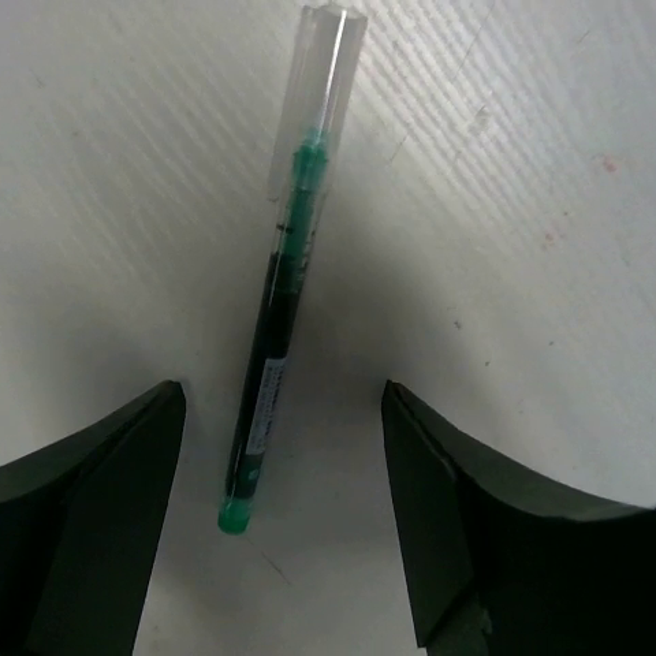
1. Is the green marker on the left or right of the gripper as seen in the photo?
Right
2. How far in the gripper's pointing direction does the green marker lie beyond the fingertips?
5.0 cm
